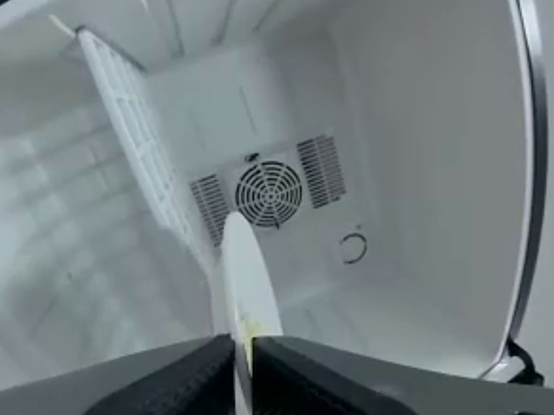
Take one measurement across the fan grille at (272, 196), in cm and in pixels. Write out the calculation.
Physical size ~ 7.7 cm
Edges: (246, 170), (290, 214)
Size in pixels = sqrt((290 - 246)**2 + (214 - 170)**2) = 62 px
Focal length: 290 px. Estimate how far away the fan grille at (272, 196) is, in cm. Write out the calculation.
Distance from the camera = focal length * physical size / size in pixels = 290 * 7.7 / 62 = 36.0 cm
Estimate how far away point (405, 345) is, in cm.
26.6
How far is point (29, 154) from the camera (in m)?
0.283
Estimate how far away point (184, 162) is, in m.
0.316
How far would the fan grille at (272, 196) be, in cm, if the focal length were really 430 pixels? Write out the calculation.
Distance from the camera = focal length * physical size / size in pixels = 430 * 7.7 / 62 = 53.4 cm
